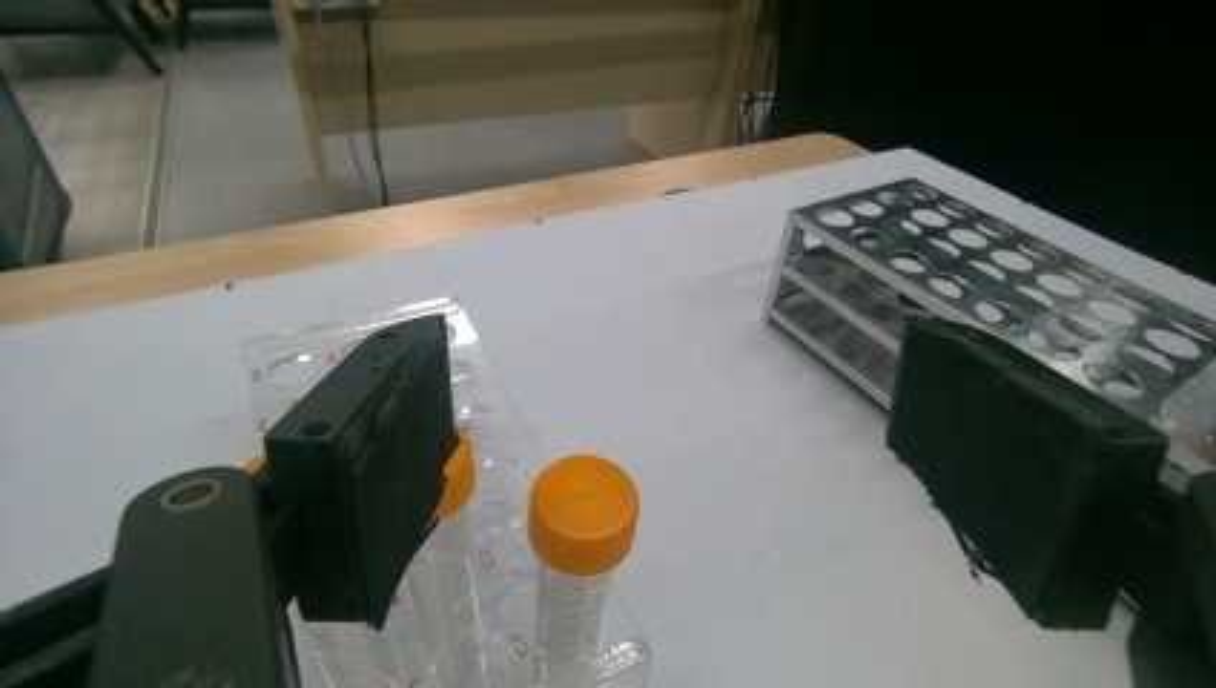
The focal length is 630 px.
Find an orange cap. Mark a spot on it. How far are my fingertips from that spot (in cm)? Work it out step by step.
Where the fingertips would meet: at (663, 355), depth ≈ 11.2 cm
Orange cap: at (583, 505), depth ≈ 11.6 cm
Ahead = object depth − fingertip depth = 11.6 − 11.2 = 0.4 cm
Right of the fingertips ≈ -1.4 cm
Down from the fingertips ≈ 2.8 cm
Total distance = √(ahead² + right² + down²) = √(0.4² + (-1.4)² + 2.8²) = 3.2 cm
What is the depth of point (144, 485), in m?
0.253
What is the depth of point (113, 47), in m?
3.012
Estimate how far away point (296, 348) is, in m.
0.219
